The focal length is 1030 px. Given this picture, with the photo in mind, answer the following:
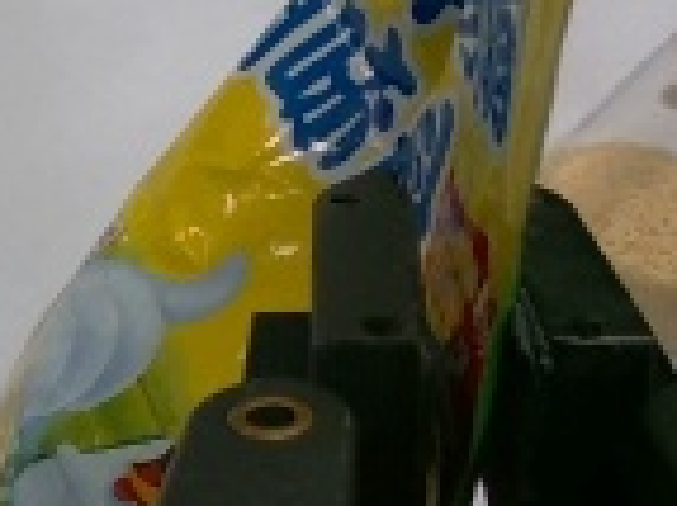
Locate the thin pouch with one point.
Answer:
[442, 78]

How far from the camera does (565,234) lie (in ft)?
0.320

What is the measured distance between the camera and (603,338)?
0.078 metres

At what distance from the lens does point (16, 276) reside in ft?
0.754

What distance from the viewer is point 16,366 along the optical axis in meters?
0.197

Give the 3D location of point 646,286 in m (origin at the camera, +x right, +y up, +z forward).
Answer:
(0.090, -0.010, 0.303)

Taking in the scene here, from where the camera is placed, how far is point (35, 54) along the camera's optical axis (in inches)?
10.46

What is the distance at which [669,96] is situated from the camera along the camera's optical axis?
0.927 ft

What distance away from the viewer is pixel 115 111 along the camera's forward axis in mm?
270

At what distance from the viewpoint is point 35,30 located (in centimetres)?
27.0
